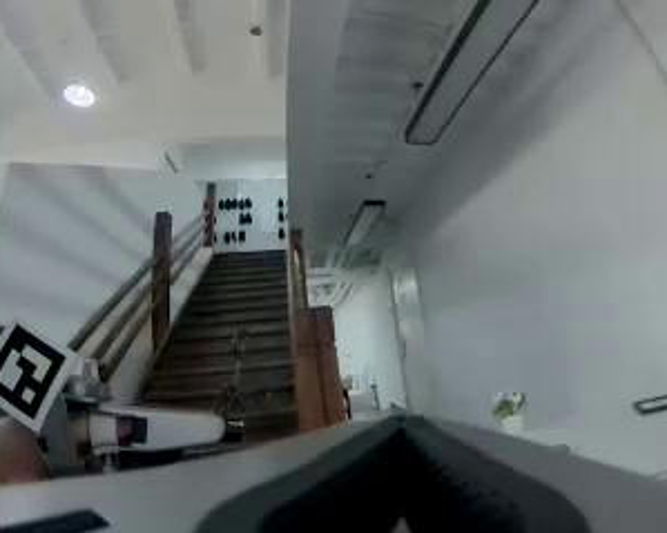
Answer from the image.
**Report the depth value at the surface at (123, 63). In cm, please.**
482.1

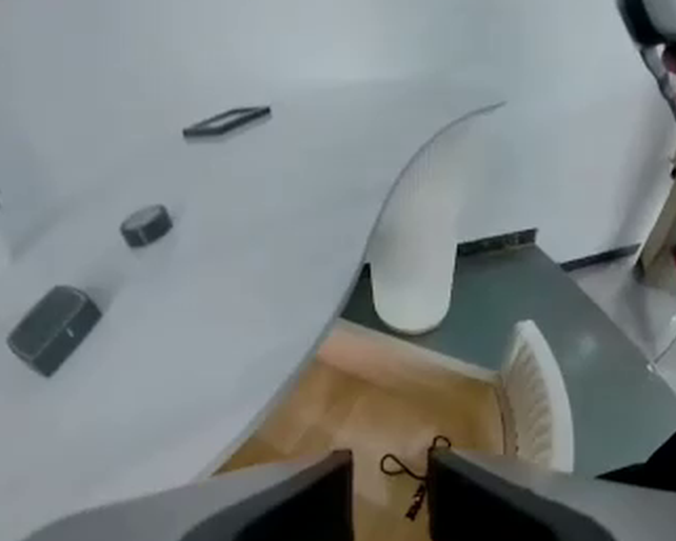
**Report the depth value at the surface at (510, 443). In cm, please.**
22.9

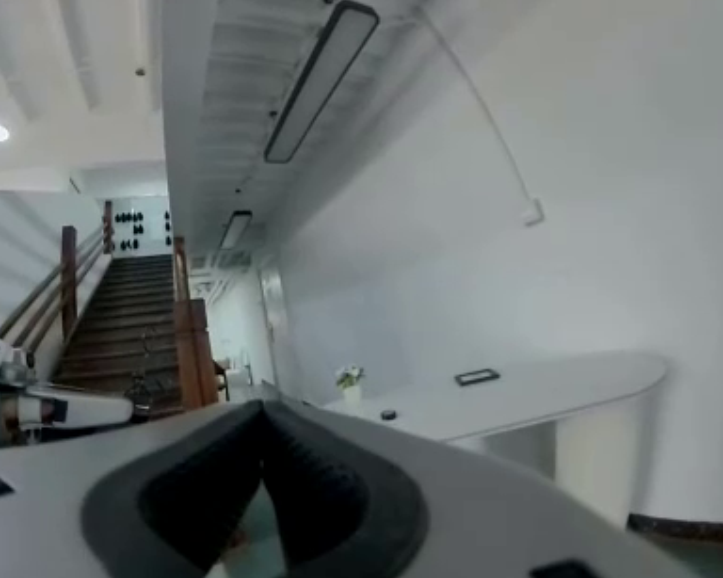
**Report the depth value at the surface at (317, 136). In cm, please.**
222.4

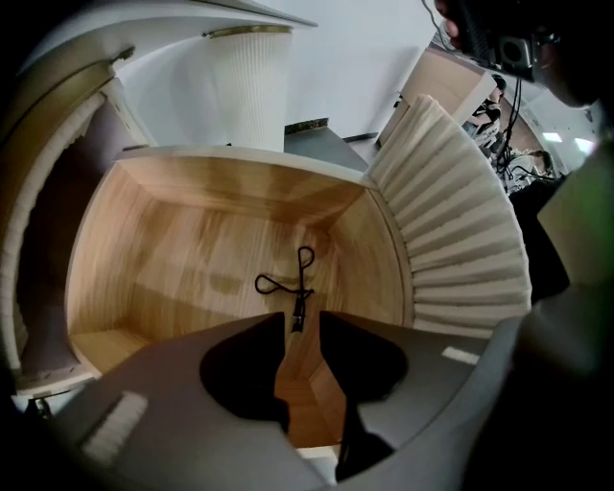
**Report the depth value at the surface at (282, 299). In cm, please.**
17.6

